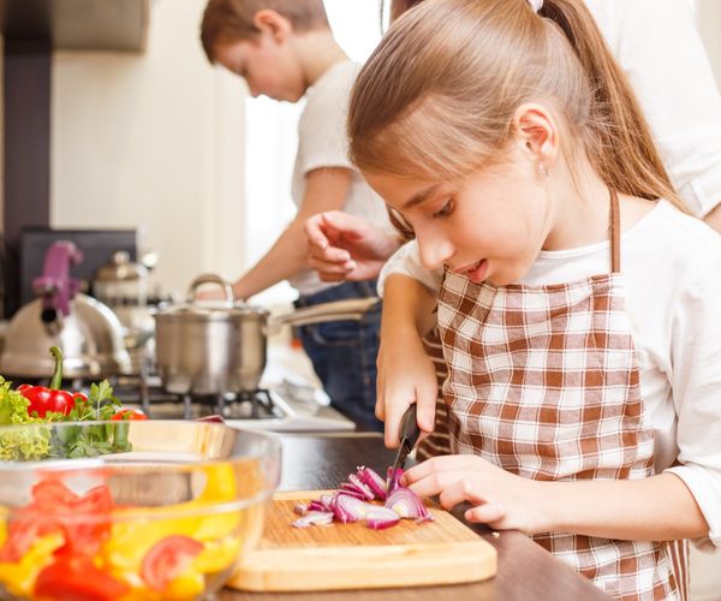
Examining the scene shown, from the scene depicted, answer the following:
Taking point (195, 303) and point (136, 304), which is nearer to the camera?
point (195, 303)

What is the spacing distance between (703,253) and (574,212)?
0.40 ft

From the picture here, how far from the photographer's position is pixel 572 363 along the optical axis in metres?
0.96

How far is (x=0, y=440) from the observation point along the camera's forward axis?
0.72 m

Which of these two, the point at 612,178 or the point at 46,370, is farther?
the point at 46,370

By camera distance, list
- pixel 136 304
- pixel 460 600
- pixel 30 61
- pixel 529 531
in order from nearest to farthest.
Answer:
pixel 460 600, pixel 529 531, pixel 136 304, pixel 30 61

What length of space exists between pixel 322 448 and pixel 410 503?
1.56ft

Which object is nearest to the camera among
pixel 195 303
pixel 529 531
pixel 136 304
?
pixel 529 531

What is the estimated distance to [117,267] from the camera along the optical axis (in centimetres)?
296

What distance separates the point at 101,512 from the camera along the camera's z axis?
0.56 meters

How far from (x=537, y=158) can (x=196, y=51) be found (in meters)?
2.96

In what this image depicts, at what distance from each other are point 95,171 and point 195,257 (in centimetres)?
45

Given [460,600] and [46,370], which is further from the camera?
[46,370]

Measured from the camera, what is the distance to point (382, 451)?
1.25 meters

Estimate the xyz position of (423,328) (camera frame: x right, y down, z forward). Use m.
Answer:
(0.07, 0.03, 1.19)

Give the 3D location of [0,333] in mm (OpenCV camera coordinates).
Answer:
(-874, 80, 2551)

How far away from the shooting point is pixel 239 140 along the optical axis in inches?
152

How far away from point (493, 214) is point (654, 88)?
39cm

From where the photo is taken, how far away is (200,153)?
369 cm

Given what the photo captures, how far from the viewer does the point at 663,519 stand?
0.88m

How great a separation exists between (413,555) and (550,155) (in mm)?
389

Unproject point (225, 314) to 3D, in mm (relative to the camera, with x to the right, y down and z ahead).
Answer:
(-204, 21, 1585)

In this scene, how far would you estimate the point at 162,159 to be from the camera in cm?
366
